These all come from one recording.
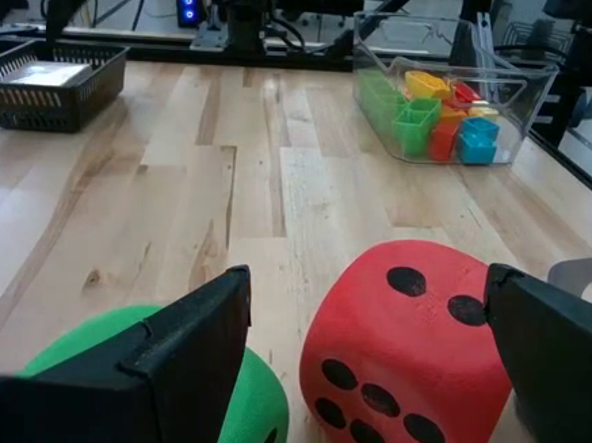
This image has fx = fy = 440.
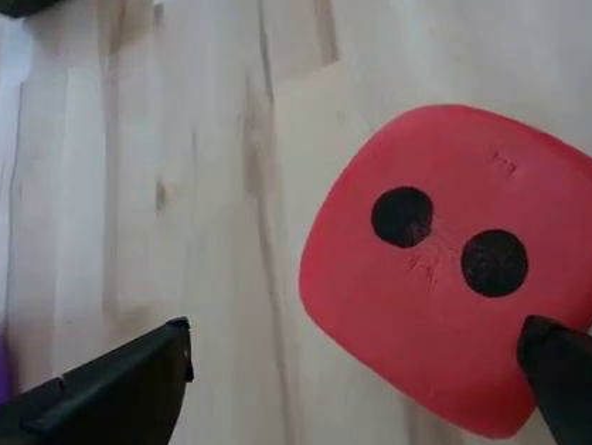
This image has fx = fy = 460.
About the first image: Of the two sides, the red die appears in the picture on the right.
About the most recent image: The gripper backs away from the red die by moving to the left.
